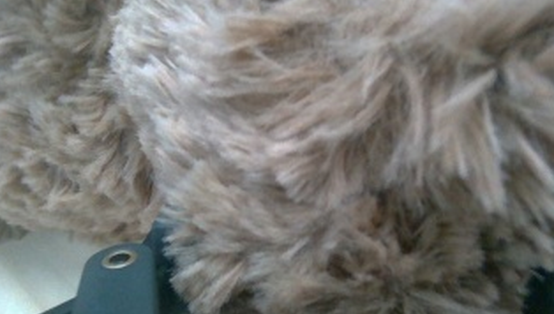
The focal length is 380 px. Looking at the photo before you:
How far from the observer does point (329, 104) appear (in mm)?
68

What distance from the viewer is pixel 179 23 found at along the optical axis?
0.08 metres

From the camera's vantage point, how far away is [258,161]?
7.1 centimetres

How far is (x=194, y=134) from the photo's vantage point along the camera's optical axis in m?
0.08

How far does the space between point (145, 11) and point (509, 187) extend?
75mm

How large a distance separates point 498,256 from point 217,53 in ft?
0.21

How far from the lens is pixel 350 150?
0.07 meters

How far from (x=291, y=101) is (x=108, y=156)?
0.253 feet

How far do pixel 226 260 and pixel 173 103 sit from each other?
0.03 metres

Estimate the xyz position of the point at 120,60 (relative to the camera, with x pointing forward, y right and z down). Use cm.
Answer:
(8.2, -3.3, -2.0)

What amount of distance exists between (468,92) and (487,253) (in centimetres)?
3.0

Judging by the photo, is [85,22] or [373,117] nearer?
[373,117]

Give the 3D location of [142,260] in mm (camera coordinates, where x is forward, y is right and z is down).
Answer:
(77, -27, 21)

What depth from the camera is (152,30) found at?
0.256ft

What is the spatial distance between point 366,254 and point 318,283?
0.01m

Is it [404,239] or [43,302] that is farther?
[43,302]

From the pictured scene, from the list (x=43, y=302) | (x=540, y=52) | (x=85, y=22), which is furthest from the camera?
(x=43, y=302)

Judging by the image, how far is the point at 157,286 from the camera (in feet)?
0.23

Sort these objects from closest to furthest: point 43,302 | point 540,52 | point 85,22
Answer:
point 540,52, point 85,22, point 43,302

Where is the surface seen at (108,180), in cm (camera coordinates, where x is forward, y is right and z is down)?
(12.6, -5.4, 0.8)

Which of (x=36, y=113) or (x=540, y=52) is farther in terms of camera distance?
(x=36, y=113)

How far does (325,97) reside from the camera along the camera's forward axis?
6.8 cm

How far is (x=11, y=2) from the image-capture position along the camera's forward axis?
112 millimetres
